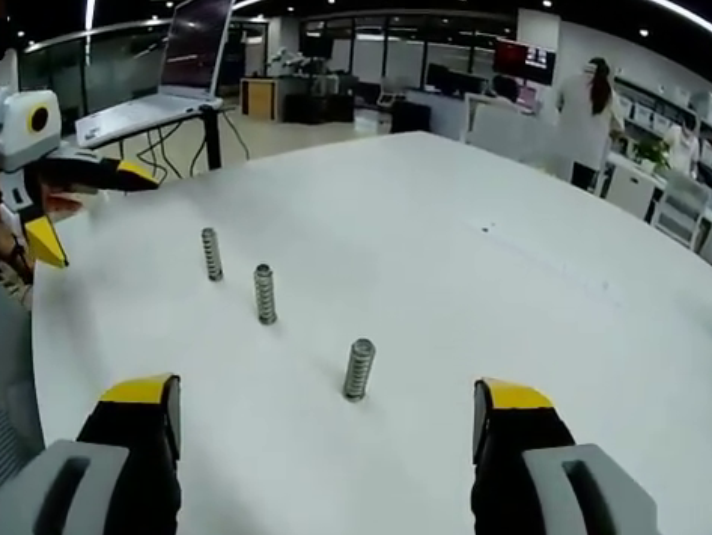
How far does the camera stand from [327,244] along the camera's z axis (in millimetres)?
398

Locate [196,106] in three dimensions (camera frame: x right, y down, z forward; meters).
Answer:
(-0.263, -0.269, 0.435)

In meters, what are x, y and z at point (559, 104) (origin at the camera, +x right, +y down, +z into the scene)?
(1.793, -1.325, 2.058)

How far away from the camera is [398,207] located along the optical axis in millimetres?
513

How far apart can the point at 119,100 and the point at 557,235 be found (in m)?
6.10

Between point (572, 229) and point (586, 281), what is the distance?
0.642 feet

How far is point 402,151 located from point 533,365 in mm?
702

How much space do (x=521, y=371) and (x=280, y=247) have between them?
0.30 meters

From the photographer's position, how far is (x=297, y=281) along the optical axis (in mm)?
333

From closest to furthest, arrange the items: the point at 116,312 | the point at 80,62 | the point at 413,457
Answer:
the point at 413,457, the point at 116,312, the point at 80,62

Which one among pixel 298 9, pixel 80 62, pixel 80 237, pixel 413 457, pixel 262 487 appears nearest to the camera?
pixel 262 487

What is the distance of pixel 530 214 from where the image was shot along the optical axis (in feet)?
1.84

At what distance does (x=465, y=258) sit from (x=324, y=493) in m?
0.33

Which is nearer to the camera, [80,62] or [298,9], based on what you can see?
[80,62]

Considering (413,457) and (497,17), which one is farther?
(497,17)

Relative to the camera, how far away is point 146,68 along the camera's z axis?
386.0cm

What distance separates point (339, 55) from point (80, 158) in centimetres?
624.8

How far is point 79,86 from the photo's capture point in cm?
318.8

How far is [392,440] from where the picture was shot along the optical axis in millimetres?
198

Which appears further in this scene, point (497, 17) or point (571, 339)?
point (497, 17)

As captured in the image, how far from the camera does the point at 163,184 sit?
521 millimetres

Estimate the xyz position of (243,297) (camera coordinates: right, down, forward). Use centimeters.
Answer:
(-11.1, 3.1, 30.1)

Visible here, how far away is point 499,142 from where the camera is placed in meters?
1.39
